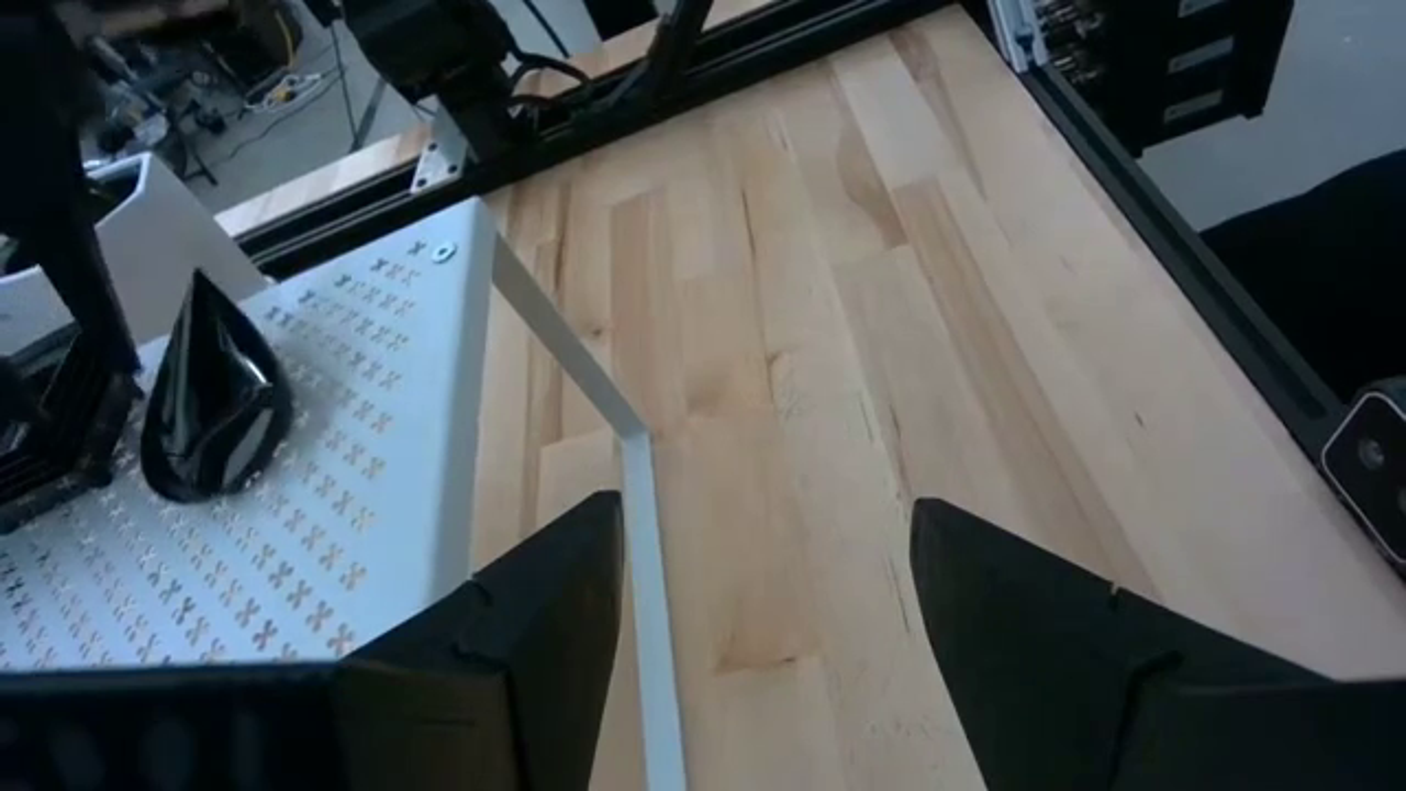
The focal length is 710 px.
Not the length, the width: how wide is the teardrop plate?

The teardrop plate has a width of 4.3 centimetres.

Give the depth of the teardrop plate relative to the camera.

The distance between the lens and the teardrop plate is 20.9 centimetres.

